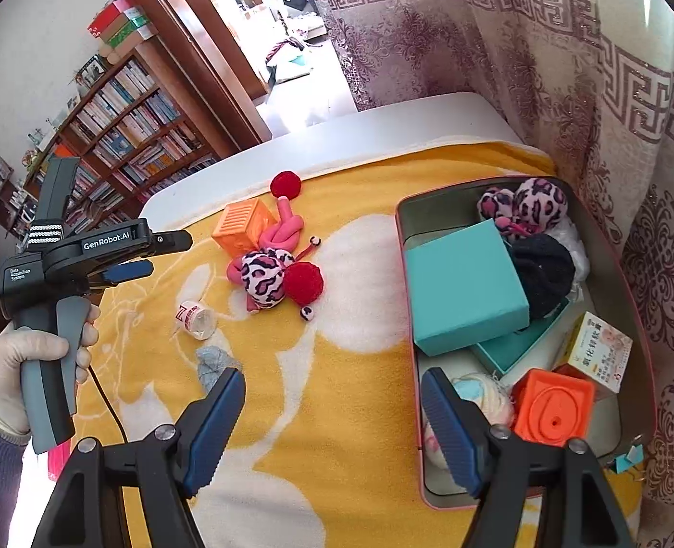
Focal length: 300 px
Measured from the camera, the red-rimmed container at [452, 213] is 26.8 cm away.
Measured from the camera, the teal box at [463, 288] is 18.6 cm away.
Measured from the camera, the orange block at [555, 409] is 13.0 cm away.
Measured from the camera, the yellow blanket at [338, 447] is 21.1 cm away.
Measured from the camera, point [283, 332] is 28.9 cm away.
